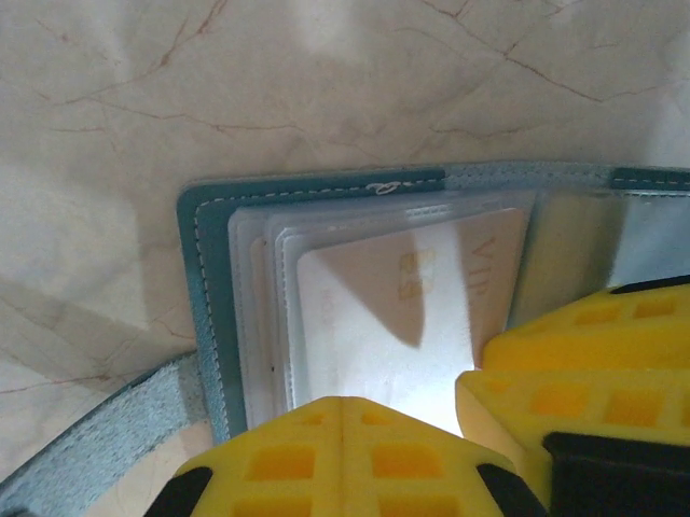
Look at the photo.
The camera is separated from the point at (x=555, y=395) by 3.2 inches.
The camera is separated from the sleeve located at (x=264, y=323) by 3.6 inches.
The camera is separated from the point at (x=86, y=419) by 3.5 inches.
